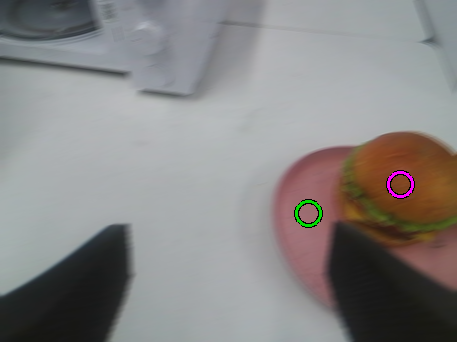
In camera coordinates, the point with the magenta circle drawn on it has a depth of 0.327 m.
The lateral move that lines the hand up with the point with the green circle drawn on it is 0.097 m right.
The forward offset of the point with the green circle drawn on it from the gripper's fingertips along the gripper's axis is 0.257 m.
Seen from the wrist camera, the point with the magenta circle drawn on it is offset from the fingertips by 0.160 m right.
